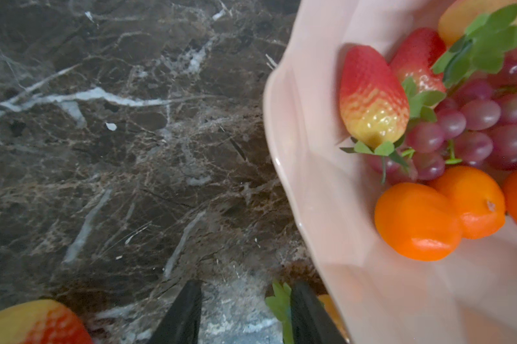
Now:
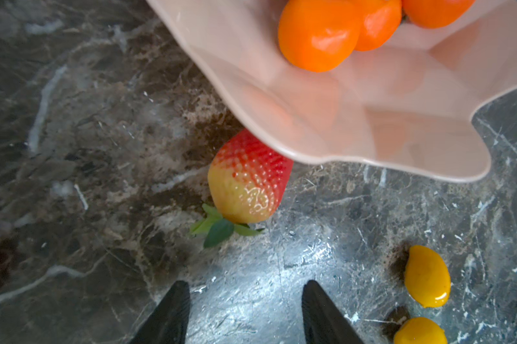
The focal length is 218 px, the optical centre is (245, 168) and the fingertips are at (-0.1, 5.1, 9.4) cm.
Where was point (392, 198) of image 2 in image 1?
out of view
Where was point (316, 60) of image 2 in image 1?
[414, 253]
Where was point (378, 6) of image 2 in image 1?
[482, 212]
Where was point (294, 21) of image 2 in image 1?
[396, 216]
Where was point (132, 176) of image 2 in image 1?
[230, 312]
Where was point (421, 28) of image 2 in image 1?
out of view
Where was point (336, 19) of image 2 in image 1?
[439, 230]
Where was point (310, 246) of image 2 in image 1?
out of view
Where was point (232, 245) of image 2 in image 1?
out of view
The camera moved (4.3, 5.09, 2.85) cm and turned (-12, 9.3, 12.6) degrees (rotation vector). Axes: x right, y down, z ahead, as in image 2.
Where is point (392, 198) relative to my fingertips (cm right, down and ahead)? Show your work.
Same point in image 1: out of view, so can't triangulate
Estimated depth ~ 17.1 cm
Right of the camera ~ 11.5 cm
Down from the camera ~ 2.2 cm
From the fingertips = (right, down, depth) - fingertips = (11.5, 2.2, 17.1) - (-0.1, 5.1, 9.4) = (11.6, -2.9, 7.7) cm
Between the fingers? no
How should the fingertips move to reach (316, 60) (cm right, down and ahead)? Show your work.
Same point in image 1: (414, 253)
Lens distortion: small, but non-square pixels can throw off triangulation
Estimated depth ~ 11.4 cm
Right of the camera ~ 3.7 cm
Down from the camera ~ -5.3 cm
From the fingertips = (right, down, depth) - fingertips = (3.7, -5.3, 11.4) - (-0.1, 5.1, 9.4) = (3.8, -10.4, 2.0) cm
Between the fingers? no
